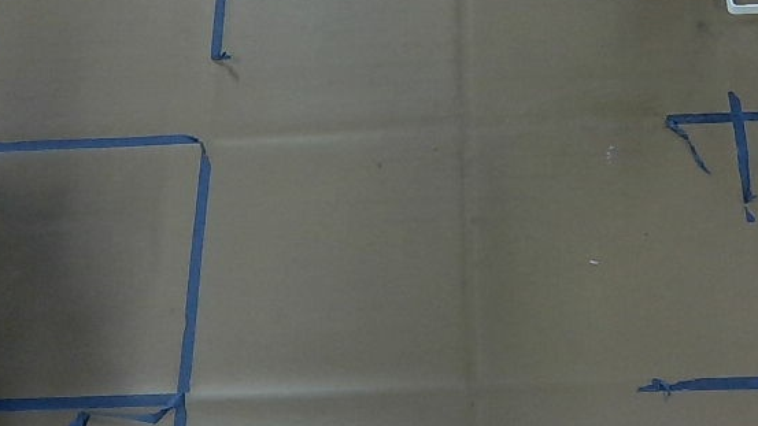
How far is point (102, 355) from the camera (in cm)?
81.6
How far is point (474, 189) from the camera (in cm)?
86.1
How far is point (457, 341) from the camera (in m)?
0.80
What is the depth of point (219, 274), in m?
0.84
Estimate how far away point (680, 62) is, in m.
0.90
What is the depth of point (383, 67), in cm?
91.3
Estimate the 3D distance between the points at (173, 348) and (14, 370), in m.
0.14
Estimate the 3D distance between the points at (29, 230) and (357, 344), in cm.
32.2
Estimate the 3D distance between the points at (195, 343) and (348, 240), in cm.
15.6
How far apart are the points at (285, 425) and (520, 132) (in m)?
0.33
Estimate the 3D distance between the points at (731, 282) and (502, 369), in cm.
20.8
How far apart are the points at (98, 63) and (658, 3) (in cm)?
55.2
